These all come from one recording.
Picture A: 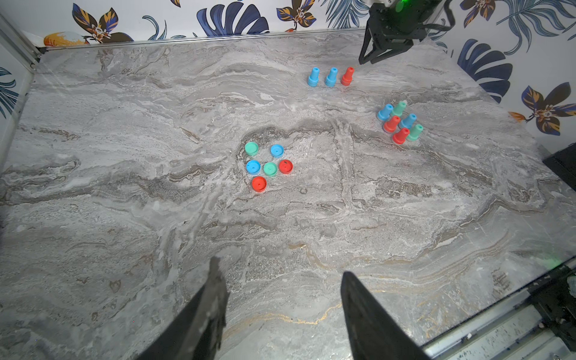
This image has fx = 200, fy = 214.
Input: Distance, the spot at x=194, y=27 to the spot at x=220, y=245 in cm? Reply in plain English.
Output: The distance of the spot at x=194, y=27 from the spot at x=220, y=245 is about 55.4 centimetres.
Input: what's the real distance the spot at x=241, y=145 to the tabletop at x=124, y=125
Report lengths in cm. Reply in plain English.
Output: The direct distance between the spot at x=241, y=145 and the tabletop at x=124, y=125 works out to 22.7 centimetres.
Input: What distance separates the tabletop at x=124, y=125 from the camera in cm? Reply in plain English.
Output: The tabletop at x=124, y=125 sits 39.0 centimetres from the camera.
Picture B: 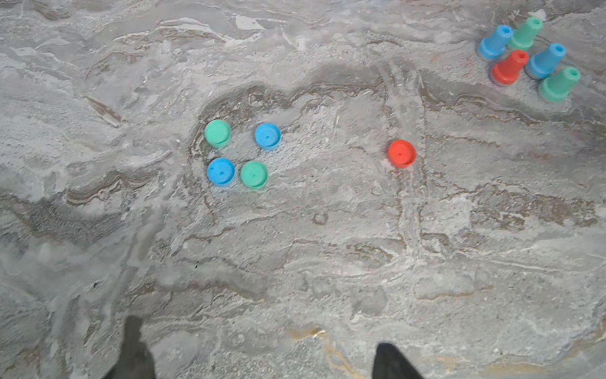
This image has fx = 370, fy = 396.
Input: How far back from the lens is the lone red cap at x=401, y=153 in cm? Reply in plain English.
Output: Measured from the camera, the lone red cap at x=401, y=153 is 37.4 centimetres away.
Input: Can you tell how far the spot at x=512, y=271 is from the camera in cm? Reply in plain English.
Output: Seen from the camera, the spot at x=512, y=271 lies at a depth of 35.0 centimetres.
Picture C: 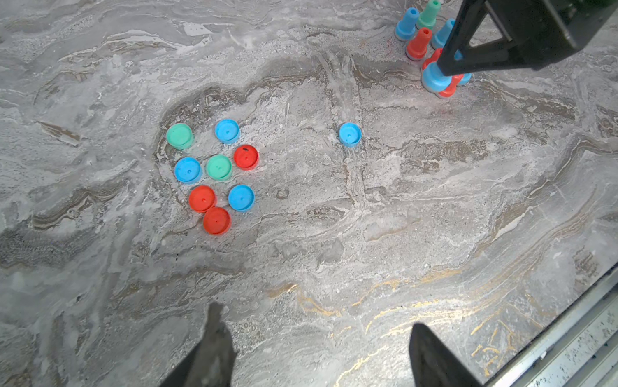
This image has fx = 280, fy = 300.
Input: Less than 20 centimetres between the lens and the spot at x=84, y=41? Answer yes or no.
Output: no
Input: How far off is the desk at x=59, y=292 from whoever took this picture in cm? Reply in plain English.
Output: From where the picture was taken, the desk at x=59, y=292 is about 26.2 centimetres away.
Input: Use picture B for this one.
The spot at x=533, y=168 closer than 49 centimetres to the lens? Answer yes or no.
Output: yes
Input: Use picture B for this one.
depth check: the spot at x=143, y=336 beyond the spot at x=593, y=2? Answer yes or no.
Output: no
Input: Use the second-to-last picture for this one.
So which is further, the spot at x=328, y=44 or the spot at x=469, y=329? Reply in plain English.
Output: When the spot at x=328, y=44 and the spot at x=469, y=329 are compared by camera distance, the farther is the spot at x=328, y=44.
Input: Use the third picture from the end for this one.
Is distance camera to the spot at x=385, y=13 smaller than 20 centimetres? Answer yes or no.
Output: no
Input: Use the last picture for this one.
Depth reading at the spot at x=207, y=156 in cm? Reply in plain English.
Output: The spot at x=207, y=156 lies at roughly 30.8 centimetres from the camera.
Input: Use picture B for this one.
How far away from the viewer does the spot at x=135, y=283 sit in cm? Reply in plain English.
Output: The camera depth at the spot at x=135, y=283 is 30.5 centimetres.
